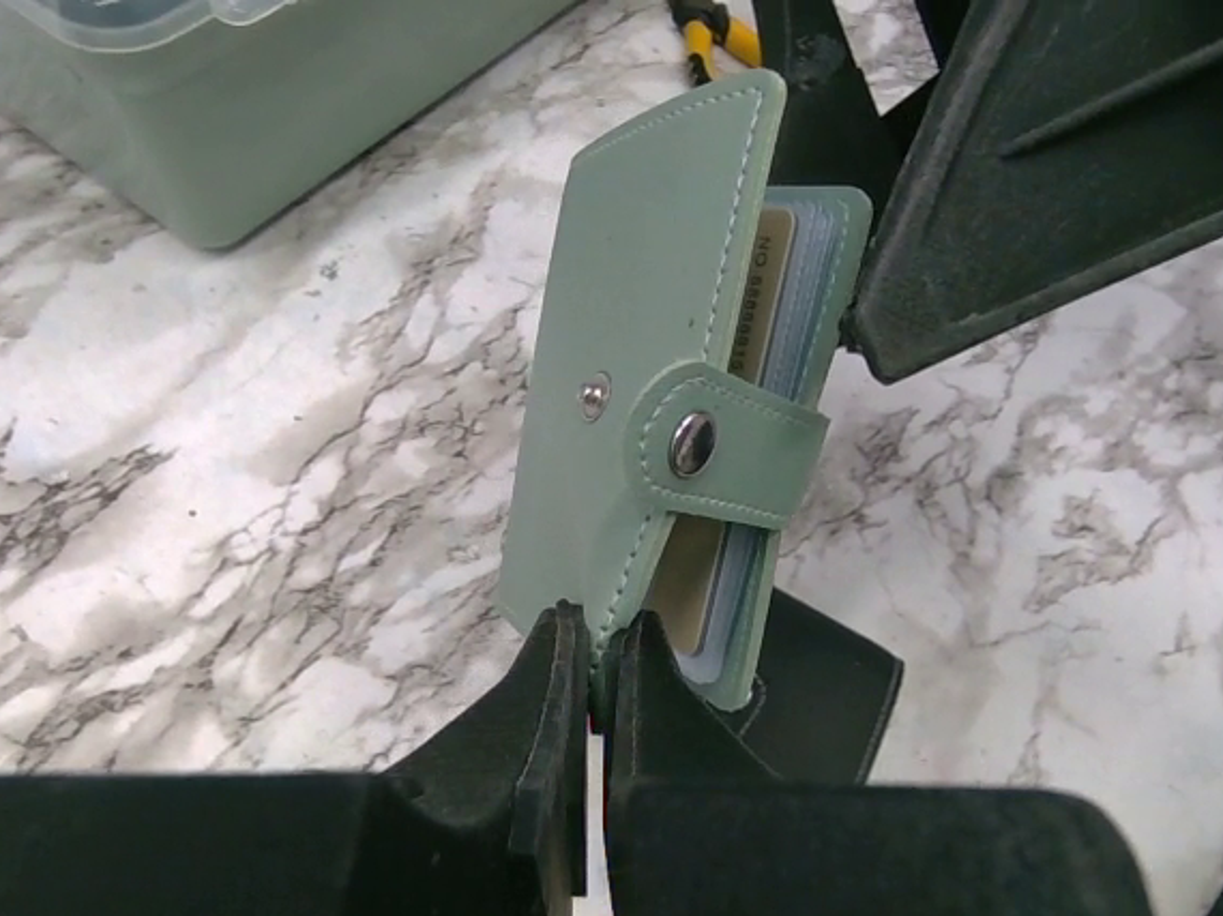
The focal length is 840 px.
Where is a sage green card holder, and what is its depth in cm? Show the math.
Position in the image: (644, 438)
Edges: (628, 624), (745, 74)
Size in the image = √((745 − 628)² + (624 − 74)²) = 562 px
True size ≈ 8.6 cm
Depth = focal length × true size ÷ size in the image = 840 × 8.6 ÷ 562 = 12.9 cm
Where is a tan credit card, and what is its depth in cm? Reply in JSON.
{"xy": [683, 584], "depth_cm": 15.1}
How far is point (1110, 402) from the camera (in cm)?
40.0
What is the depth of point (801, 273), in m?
0.137
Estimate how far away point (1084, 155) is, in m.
0.120
